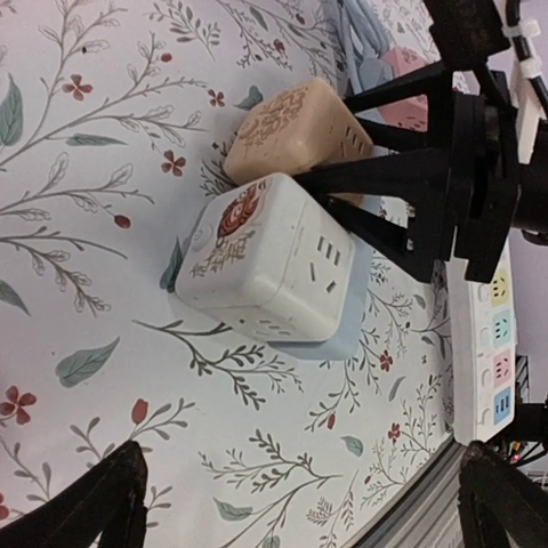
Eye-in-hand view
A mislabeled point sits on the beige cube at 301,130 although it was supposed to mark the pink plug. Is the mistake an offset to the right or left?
left

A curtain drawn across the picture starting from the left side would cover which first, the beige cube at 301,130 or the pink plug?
the beige cube

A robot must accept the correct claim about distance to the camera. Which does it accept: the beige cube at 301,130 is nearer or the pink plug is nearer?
the beige cube is nearer

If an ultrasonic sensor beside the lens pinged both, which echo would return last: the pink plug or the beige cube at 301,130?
the pink plug

